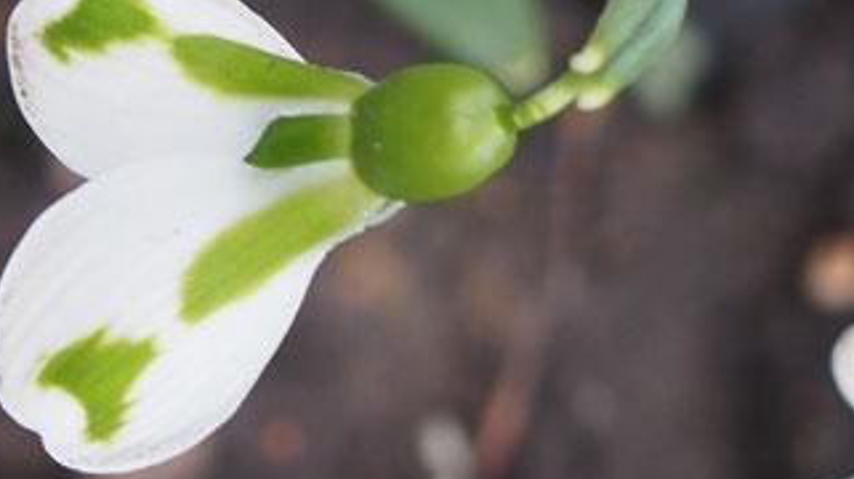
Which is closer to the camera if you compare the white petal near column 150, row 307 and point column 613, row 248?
The white petal near column 150, row 307.

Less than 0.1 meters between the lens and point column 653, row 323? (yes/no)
No.

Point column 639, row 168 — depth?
0.311 meters.

